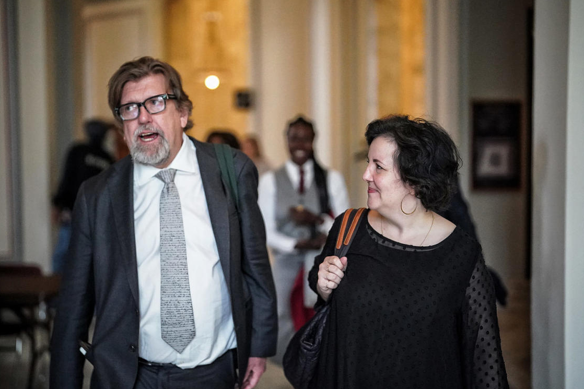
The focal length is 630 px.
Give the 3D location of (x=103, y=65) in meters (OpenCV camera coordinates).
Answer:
(-3.38, -2.32, 11.14)

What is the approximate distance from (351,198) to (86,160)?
11.0 ft

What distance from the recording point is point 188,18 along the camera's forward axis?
37.1 feet

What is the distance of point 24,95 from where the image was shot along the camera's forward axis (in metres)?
6.87

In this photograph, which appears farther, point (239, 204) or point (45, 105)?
point (45, 105)

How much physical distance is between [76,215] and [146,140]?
0.40m

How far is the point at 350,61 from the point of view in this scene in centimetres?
826

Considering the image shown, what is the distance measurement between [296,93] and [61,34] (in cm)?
317

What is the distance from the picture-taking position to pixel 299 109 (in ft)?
28.6

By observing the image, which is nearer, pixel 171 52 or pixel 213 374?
pixel 213 374

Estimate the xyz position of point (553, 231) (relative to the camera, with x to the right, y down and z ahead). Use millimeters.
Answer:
(1517, 215, 3639)

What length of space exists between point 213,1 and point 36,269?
7.93 metres

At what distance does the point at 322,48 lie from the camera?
8.21 meters

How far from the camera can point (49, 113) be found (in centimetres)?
713

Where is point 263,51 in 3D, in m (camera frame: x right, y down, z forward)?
(-0.44, -2.15, 9.41)

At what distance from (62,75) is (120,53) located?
3.09 meters

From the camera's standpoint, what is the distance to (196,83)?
479 inches

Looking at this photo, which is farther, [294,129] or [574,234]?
[294,129]

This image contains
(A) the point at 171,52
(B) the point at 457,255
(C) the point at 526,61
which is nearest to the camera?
(B) the point at 457,255

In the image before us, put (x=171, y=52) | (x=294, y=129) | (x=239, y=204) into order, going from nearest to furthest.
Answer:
(x=239, y=204), (x=294, y=129), (x=171, y=52)

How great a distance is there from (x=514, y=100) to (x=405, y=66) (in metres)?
1.48

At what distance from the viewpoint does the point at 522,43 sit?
7.49 meters

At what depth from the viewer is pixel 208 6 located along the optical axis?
11901 mm
